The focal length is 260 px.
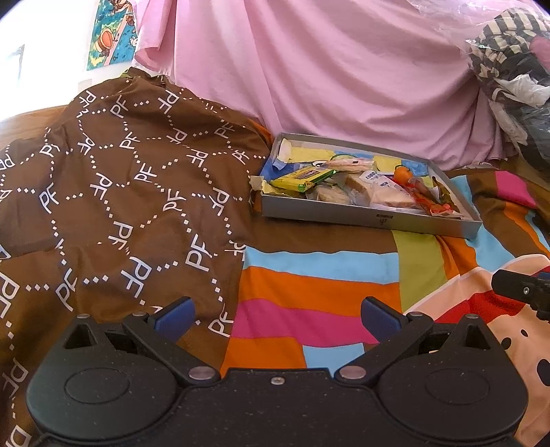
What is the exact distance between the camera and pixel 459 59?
1.347 feet

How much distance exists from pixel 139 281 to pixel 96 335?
0.153 m

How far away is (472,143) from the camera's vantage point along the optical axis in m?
0.500

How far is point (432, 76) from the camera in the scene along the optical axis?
45.3 centimetres

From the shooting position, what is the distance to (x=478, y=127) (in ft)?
1.588

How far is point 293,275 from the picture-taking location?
27.9 cm

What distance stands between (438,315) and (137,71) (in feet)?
2.106

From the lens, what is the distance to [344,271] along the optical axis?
289mm

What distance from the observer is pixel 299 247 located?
1.059 feet

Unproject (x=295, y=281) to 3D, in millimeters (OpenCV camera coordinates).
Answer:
(19, 48, 275)

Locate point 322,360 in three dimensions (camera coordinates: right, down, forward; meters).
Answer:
(0.041, 0.111, 0.212)

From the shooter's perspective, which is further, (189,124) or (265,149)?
(265,149)

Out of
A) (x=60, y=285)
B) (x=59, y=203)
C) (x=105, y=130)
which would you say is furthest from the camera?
(x=105, y=130)

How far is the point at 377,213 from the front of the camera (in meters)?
0.322

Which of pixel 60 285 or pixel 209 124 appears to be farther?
pixel 209 124

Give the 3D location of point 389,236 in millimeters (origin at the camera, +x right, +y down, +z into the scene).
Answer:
(154, -1, 330)

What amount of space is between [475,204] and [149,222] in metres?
0.537

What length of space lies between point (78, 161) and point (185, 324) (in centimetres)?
27.8

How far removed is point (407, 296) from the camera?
285 millimetres

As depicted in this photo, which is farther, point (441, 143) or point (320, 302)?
point (441, 143)

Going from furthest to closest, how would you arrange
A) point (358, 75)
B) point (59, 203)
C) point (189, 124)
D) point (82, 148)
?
point (358, 75), point (189, 124), point (82, 148), point (59, 203)

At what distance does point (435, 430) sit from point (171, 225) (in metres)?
0.265

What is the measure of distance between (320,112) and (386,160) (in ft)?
0.578
